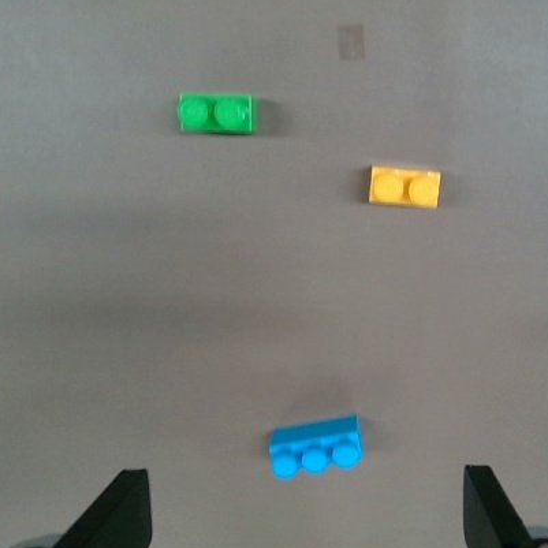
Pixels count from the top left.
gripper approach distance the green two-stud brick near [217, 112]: 31 cm
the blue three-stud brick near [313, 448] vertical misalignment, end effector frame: down by 15 cm
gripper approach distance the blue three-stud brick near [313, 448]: 37 cm
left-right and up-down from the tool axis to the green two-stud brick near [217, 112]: left by 10 cm / up by 18 cm
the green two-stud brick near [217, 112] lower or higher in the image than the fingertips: higher
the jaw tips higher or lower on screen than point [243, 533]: higher
